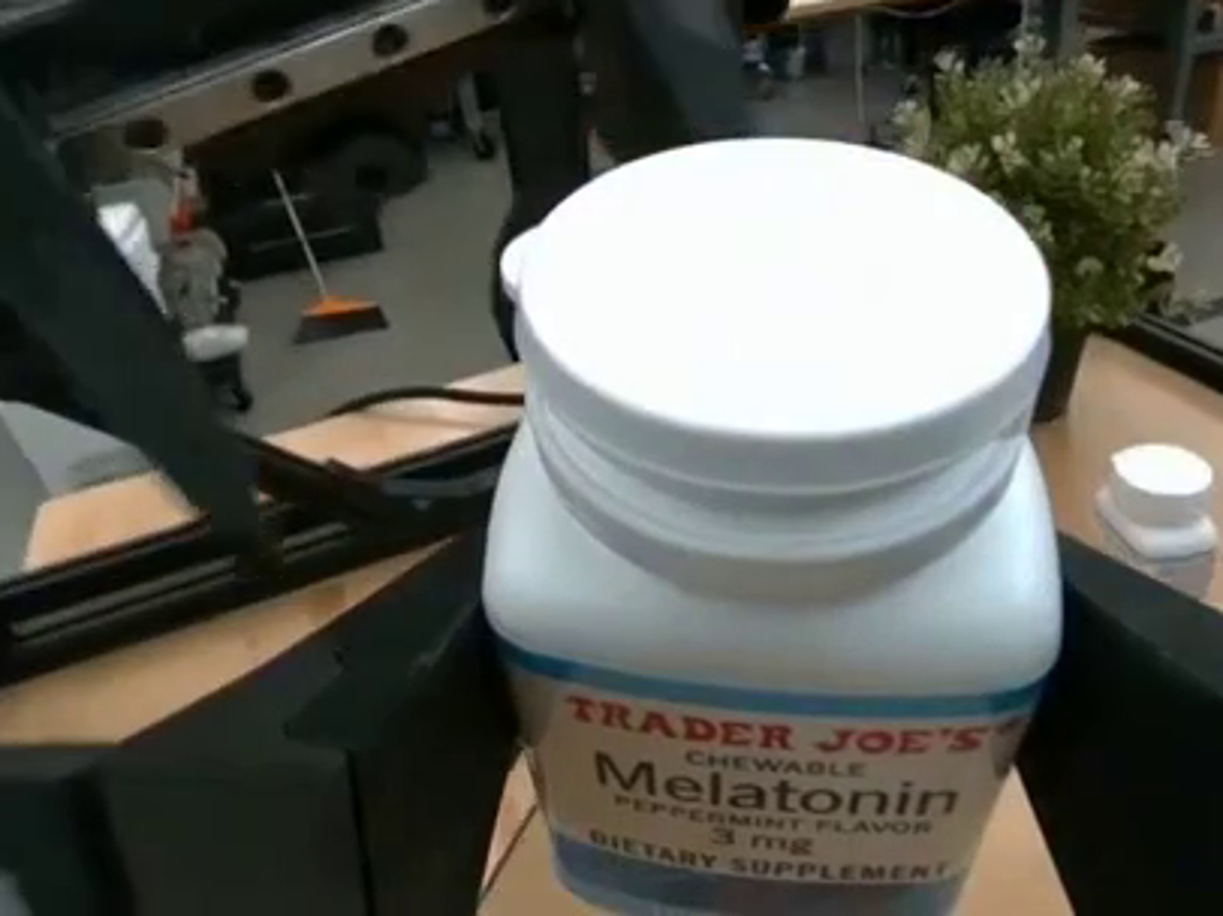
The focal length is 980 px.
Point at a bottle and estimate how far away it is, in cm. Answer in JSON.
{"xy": [775, 555], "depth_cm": 6.4}
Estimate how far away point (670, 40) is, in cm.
13.3
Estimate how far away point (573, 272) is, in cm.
6.9
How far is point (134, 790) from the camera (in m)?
0.038
